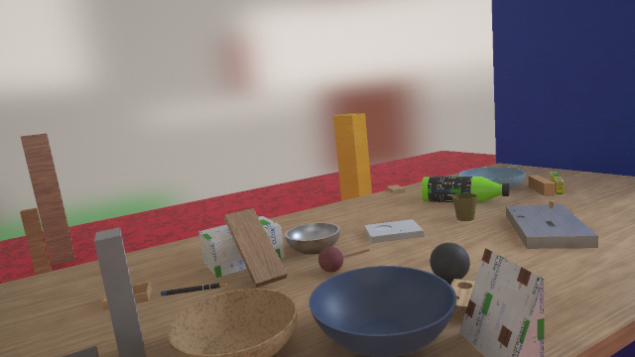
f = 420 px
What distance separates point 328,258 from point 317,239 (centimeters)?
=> 8.3 cm
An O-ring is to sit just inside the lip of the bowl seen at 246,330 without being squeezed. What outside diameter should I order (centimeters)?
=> 14.2 cm
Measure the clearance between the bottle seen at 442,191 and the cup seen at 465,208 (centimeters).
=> 7.7 cm
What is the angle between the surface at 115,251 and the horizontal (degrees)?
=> 90 deg
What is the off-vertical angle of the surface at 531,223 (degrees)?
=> 90 deg
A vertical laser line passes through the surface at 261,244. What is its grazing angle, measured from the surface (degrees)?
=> 55 deg
